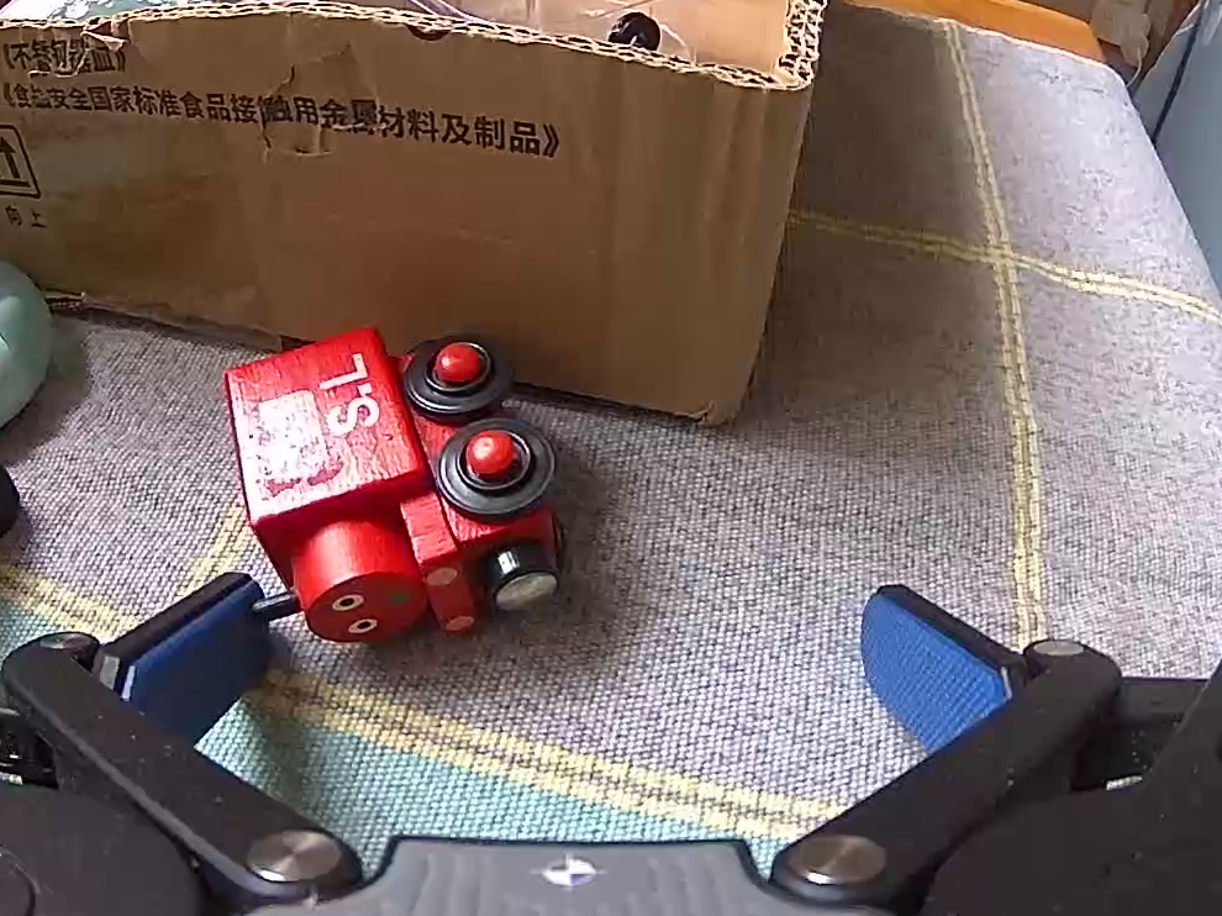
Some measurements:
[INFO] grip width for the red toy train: 4.8 cm
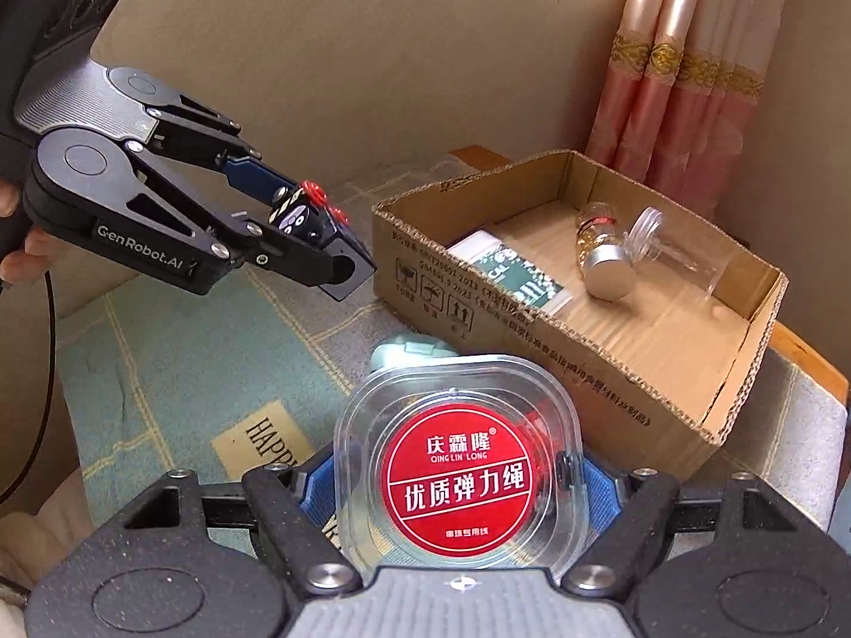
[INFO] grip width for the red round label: 4.0 cm
